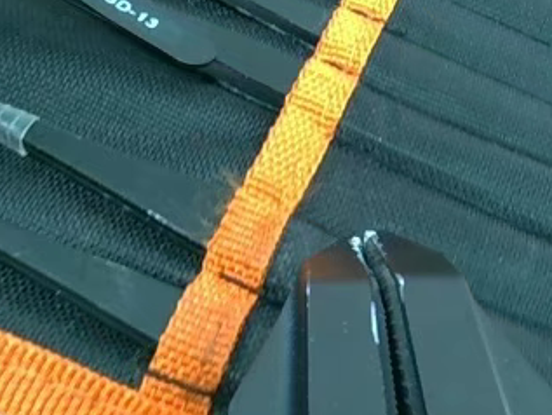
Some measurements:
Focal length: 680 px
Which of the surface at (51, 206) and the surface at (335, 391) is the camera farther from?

I think the surface at (51, 206).

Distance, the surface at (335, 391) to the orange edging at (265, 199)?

My estimate is 5.2 centimeters.

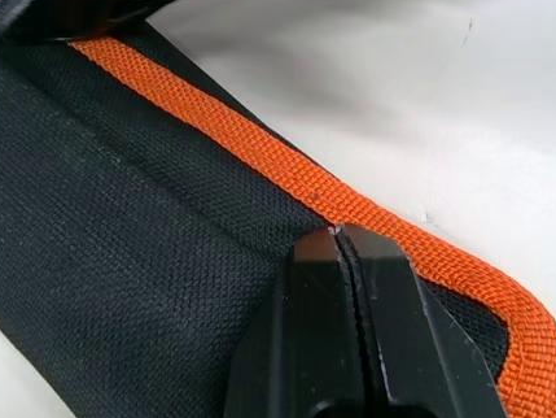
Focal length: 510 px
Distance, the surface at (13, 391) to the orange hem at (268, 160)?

My estimate is 6.9 centimeters.

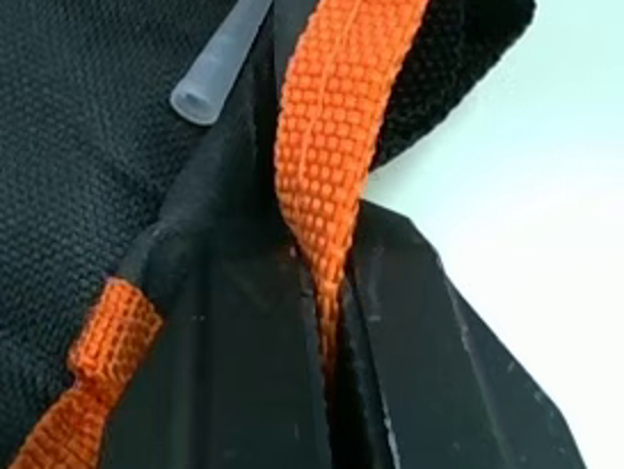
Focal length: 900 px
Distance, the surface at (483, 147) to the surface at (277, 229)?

My estimate is 3.9 centimeters.

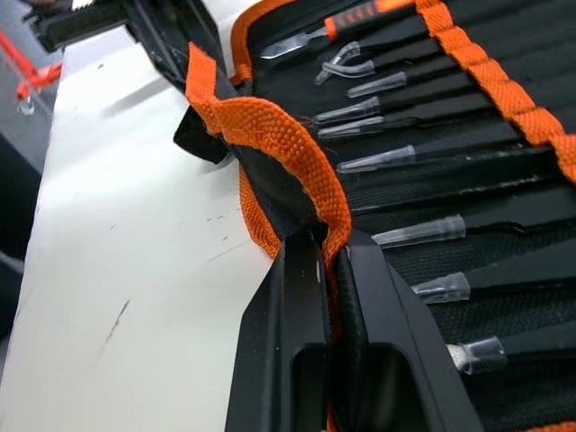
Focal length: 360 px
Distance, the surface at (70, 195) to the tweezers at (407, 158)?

My estimate is 16.1 centimeters.

